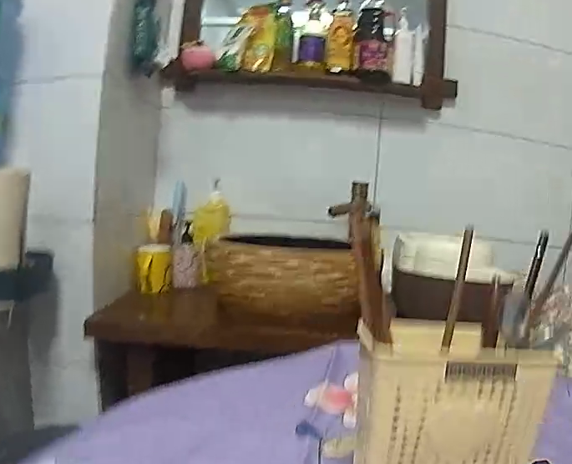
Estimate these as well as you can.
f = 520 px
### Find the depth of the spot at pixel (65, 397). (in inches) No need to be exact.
About 40 in

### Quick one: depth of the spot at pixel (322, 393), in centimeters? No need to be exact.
About 61 cm

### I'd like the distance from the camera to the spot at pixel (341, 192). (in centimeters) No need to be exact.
About 136 cm

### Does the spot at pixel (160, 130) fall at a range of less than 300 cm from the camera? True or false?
True

